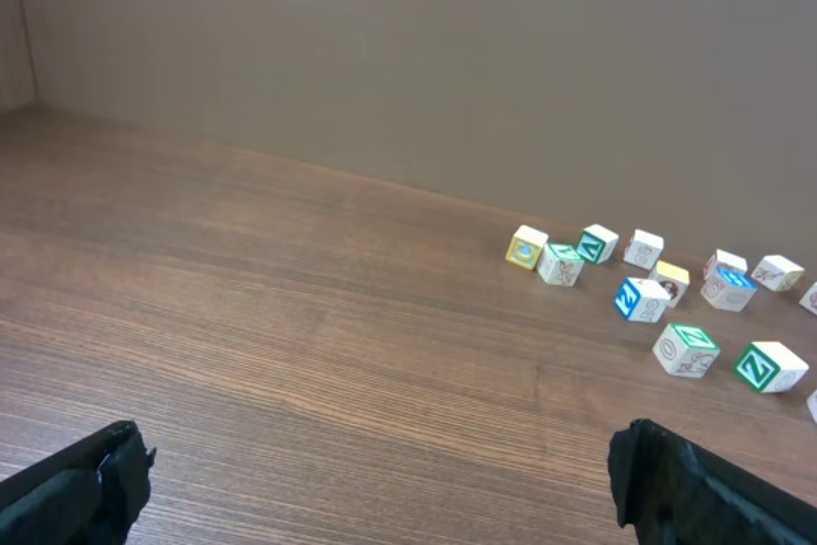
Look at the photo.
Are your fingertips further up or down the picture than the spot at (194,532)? Up.
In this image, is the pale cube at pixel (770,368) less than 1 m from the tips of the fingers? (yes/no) Yes.
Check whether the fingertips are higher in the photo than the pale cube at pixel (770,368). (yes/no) No.
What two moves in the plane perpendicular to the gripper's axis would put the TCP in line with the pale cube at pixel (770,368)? Right: 0.307 m / down: 0.166 m.
